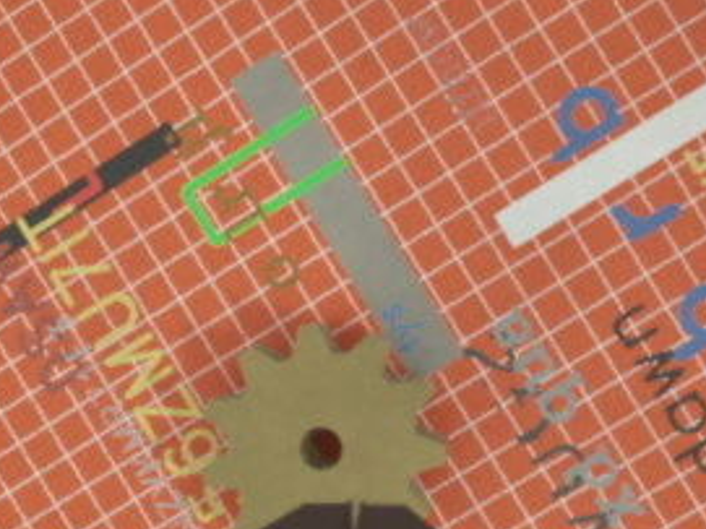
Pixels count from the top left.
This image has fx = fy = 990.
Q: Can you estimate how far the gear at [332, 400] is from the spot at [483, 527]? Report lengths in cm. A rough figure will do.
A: 5 cm.
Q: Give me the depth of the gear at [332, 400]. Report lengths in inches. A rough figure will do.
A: 8 in.
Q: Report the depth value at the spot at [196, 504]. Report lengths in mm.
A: 229 mm.
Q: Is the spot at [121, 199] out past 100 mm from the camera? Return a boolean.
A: True
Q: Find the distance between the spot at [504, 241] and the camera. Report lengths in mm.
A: 220 mm.
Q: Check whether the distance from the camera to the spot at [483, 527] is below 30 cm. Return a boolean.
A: True
